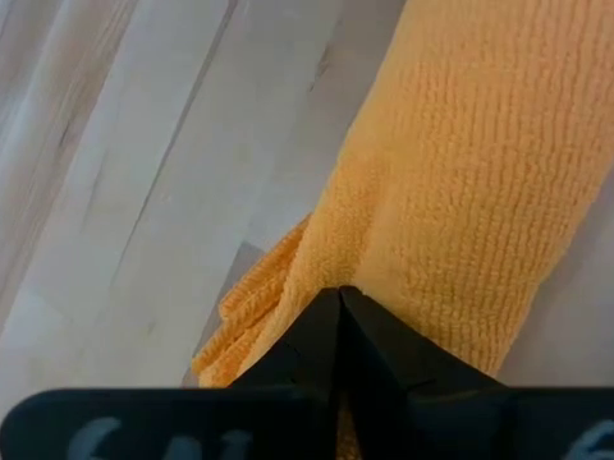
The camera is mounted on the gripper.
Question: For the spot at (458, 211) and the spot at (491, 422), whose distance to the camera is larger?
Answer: Of the spot at (458, 211) and the spot at (491, 422), the one with the larger depth is the spot at (458, 211).

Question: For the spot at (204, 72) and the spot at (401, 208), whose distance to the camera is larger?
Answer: Of the spot at (204, 72) and the spot at (401, 208), the one with the larger depth is the spot at (204, 72).

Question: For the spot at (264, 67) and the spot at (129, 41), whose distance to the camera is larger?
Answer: Of the spot at (264, 67) and the spot at (129, 41), the one with the larger depth is the spot at (129, 41).

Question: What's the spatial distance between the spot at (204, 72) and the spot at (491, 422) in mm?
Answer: The real-world distance between the spot at (204, 72) and the spot at (491, 422) is approximately 155mm.

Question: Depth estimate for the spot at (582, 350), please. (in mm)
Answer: The depth of the spot at (582, 350) is 107mm.

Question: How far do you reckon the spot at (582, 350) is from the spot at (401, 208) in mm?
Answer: The 3D distance between the spot at (582, 350) and the spot at (401, 208) comes to 61mm.

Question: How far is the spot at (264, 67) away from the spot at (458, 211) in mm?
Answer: Measured in 3D, the distance from the spot at (264, 67) to the spot at (458, 211) is 93mm.

